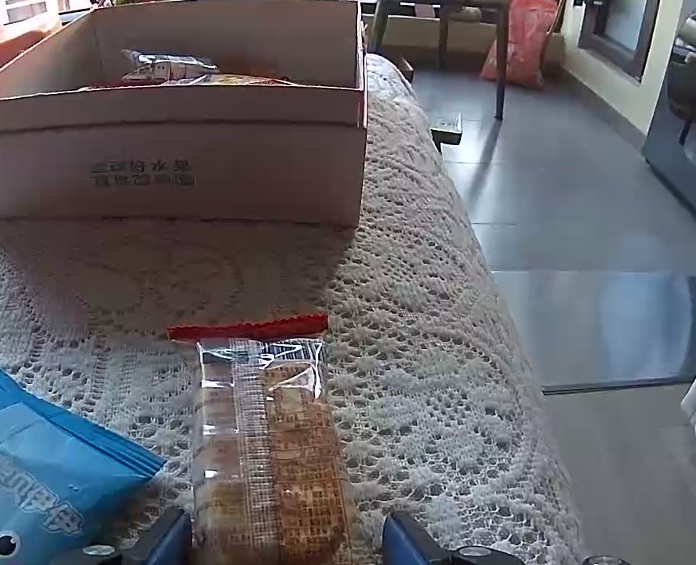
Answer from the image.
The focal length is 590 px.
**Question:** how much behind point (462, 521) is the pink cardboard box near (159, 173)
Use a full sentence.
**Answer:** From the viewpoint, the pink cardboard box near (159, 173) is farther than point (462, 521) by approximately 9.7 cm.

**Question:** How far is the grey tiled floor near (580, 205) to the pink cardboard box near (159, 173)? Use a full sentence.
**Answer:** Measured point to point, the grey tiled floor near (580, 205) and the pink cardboard box near (159, 173) are 138.1 cm apart.

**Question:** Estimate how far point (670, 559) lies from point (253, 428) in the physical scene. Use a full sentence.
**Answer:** The direct distance between point (253, 428) and point (670, 559) works out to 79.9 cm.

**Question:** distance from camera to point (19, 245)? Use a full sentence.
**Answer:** The z-distance from the camera to point (19, 245) is 25.7 cm.

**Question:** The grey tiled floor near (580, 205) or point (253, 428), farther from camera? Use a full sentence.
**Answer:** For the grey tiled floor near (580, 205) versus point (253, 428), the deeper object is the grey tiled floor near (580, 205).

